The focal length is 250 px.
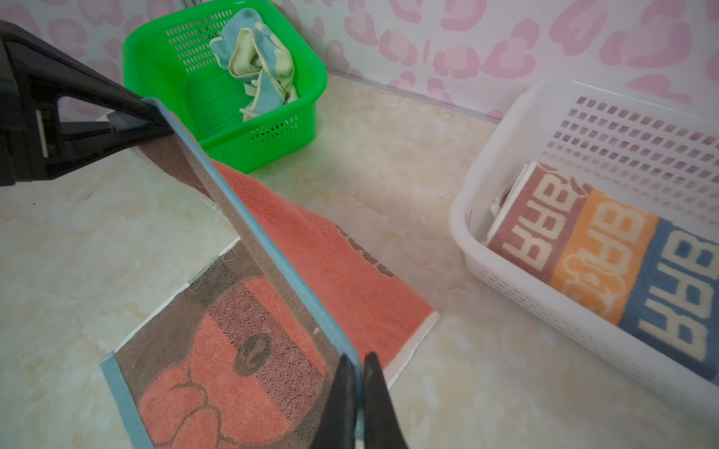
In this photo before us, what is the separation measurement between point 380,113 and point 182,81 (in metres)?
0.420

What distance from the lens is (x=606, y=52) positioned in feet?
1.028

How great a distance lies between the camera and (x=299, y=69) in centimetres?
41.0

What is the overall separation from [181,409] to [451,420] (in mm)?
269

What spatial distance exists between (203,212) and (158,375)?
7.77 inches

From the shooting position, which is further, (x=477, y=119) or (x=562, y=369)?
(x=477, y=119)

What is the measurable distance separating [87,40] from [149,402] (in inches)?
26.11

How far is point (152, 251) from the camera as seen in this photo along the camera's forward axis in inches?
13.67

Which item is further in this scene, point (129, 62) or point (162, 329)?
point (129, 62)

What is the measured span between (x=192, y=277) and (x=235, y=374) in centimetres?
13.2

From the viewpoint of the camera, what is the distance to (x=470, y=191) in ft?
0.748

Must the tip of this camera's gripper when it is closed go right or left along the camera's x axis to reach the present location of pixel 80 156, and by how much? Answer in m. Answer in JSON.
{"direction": "left", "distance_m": 0.175}

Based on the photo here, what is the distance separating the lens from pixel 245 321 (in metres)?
0.292

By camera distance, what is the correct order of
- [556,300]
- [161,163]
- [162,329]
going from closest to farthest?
1. [556,300]
2. [161,163]
3. [162,329]

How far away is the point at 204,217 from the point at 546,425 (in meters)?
0.456

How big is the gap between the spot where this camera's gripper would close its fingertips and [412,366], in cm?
19.4

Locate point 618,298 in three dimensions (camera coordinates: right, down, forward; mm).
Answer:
(246, 66, 237)

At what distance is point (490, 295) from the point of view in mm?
285

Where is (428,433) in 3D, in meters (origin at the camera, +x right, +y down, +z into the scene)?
(0.066, 0.181, 0.232)

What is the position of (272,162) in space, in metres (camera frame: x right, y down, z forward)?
(-0.138, -0.093, 0.408)

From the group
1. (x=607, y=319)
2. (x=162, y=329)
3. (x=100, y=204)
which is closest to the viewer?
(x=607, y=319)

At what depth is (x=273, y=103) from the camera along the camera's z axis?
430mm

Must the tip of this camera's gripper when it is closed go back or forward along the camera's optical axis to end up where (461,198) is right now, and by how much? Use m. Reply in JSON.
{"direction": "forward", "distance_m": 0.131}

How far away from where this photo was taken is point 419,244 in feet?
1.054

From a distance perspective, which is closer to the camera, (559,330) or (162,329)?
(559,330)

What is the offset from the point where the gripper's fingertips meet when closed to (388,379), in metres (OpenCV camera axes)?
(0.032, 0.094, 0.156)

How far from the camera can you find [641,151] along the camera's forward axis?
0.931 ft
